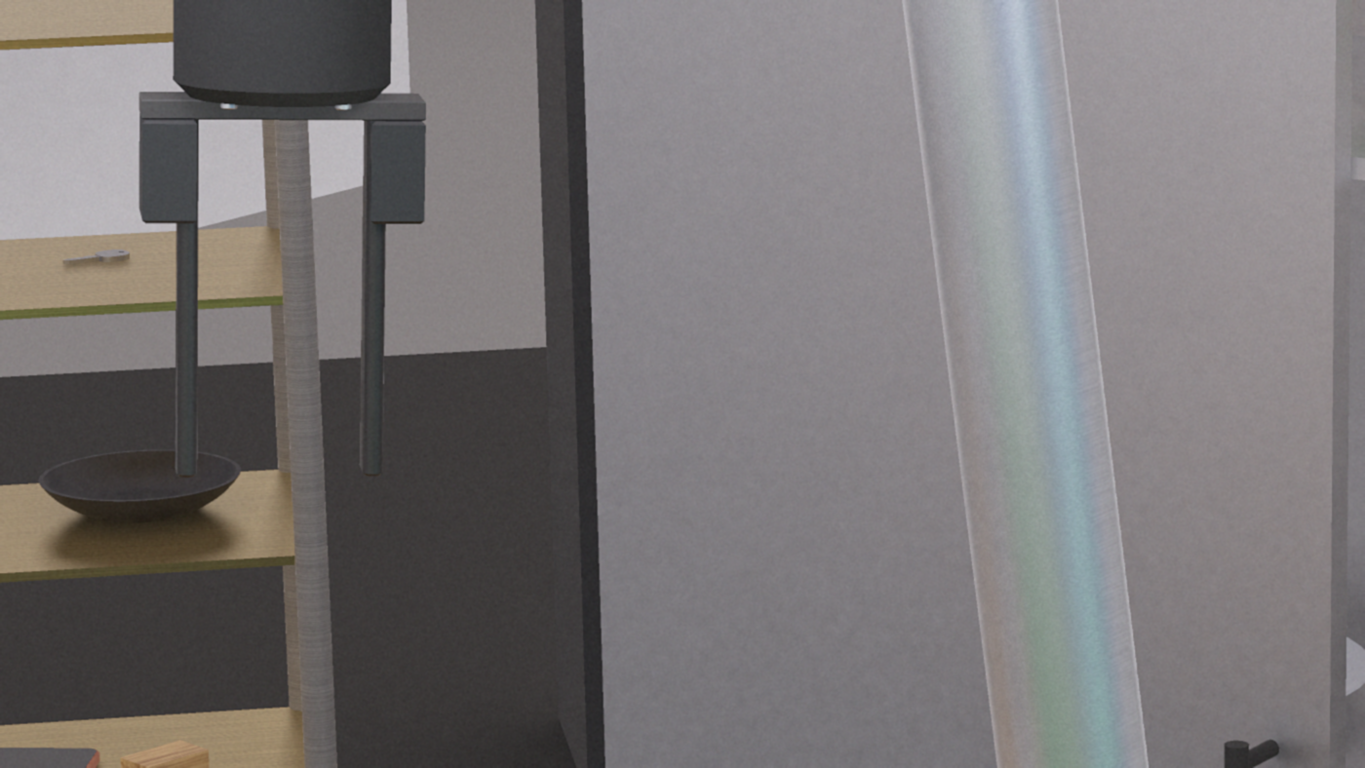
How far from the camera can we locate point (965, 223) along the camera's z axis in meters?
1.259

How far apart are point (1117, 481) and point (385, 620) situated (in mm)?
2672

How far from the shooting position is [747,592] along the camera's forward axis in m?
2.197

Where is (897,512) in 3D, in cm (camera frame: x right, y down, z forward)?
(9.9, 5.9, 213.2)

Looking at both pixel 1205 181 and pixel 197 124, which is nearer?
pixel 197 124

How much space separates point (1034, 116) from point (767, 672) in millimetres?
971

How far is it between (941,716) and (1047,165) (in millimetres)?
910

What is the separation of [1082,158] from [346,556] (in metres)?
2.942

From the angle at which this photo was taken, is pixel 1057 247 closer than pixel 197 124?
Yes

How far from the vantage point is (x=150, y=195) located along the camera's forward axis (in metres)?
1.388

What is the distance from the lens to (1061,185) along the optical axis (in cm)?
126.0

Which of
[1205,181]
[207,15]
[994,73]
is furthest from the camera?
[1205,181]

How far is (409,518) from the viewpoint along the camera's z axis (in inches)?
198.93

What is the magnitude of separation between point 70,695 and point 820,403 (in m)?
2.414

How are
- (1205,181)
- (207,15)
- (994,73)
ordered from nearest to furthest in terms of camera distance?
1. (994,73)
2. (207,15)
3. (1205,181)

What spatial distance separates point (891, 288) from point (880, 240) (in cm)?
2.3

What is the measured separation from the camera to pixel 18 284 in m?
2.995

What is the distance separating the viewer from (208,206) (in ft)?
21.749

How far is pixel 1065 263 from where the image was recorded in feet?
4.141

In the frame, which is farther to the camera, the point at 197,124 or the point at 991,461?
the point at 197,124

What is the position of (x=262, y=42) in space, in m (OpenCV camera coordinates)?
(-0.124, -0.101, 1.366)

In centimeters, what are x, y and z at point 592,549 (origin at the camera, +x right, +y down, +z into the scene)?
(-7.9, 14.5, 404.6)

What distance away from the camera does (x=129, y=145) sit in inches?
255.30
